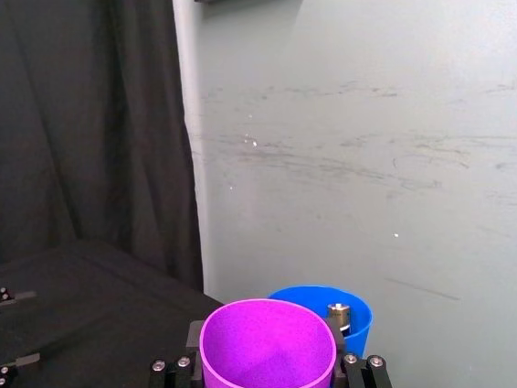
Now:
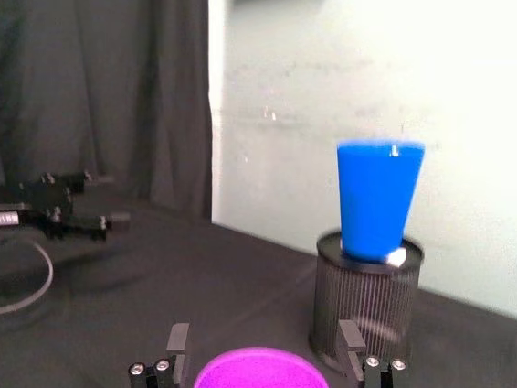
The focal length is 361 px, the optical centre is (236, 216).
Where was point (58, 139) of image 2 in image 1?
[21, 192]
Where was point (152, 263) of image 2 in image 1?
[101, 364]
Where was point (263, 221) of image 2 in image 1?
[253, 253]
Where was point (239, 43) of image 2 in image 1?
[212, 62]
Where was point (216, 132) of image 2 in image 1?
[196, 158]
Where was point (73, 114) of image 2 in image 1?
[34, 164]
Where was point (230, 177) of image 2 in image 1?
[216, 205]
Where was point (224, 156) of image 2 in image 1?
[208, 183]
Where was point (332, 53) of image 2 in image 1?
[310, 75]
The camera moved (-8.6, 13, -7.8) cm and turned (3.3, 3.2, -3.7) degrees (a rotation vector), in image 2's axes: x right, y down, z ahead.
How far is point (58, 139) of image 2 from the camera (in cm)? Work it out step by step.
In image 1: (21, 192)
Lens distortion: small
Corrected for the turn = (21, 192) rotated by (-3.3, -3.2, 3.7) degrees = (-5, 197)
Shift in x = -5 - 58 = -63 px
Pixels from centre = -5 - 236 = -241 px
Depth = (focal length * move right - pixels from centre * move ahead) / shift = (361 * (-8.6) - (-241) * (-7.8)) / (-63) = (-3104.6 - 1879.8) / (-63) = -4984.4 / (-63) = 79.1 cm
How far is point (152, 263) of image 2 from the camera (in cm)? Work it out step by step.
In image 1: (101, 364)
Lens distortion: small
Corrected for the turn = (101, 364) rotated by (-3.3, -3.2, 3.7) degrees = (63, 383)
Shift in y = 383 - 263 = 120 px
Pixels from centre = 383 - 216 = 167 px
Depth = (focal length * move down - pixels from centre * move ahead) / shift = (361 * 13 - 167 * (-7.8)) / 120 = (4693 - (-1302.6)) / 120 = 5995.6 / 120 = 50.0 cm
